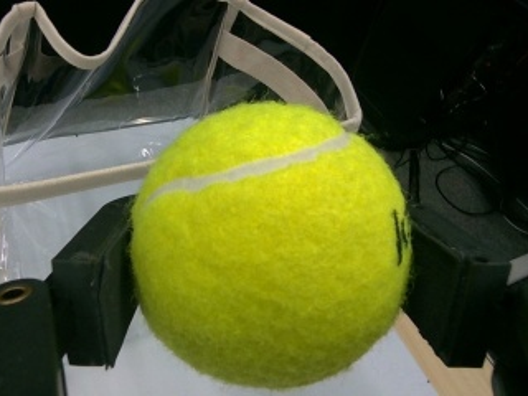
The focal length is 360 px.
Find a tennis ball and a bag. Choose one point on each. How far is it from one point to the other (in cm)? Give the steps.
Tennis ball: pixel (273, 251), depth ≈ 6.4 cm
Bag: pixel (25, 160), depth ≈ 40.7 cm
Offset in the image plane ≈ 24.8 cm
Depth offset = 40.7 - 6.4 = 34.3 cm
Total distance = √(offset in the image plane² + depth offset²) = √(24.8² + 34.3²) = 42.3 cm
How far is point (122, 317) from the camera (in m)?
0.079
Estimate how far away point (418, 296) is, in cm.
8.3
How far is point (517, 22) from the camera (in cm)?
84.9
